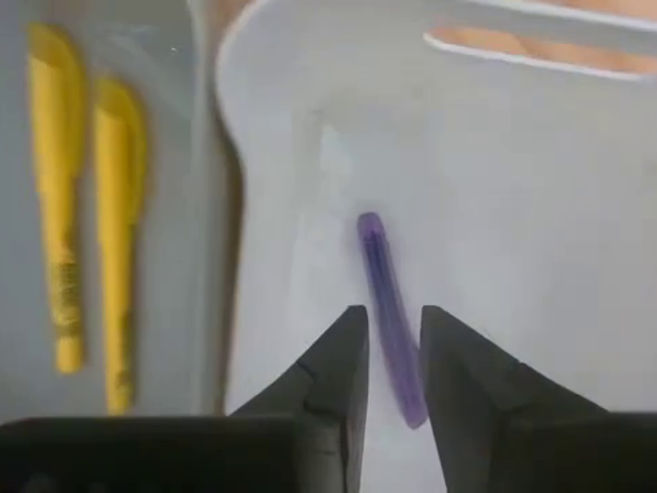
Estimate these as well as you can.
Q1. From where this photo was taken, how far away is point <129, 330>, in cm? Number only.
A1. 19.1

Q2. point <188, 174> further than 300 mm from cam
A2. No.

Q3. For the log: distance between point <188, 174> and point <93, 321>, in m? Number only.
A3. 0.078

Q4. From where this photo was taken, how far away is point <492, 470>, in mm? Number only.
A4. 66

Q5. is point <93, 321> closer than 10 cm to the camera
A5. No.

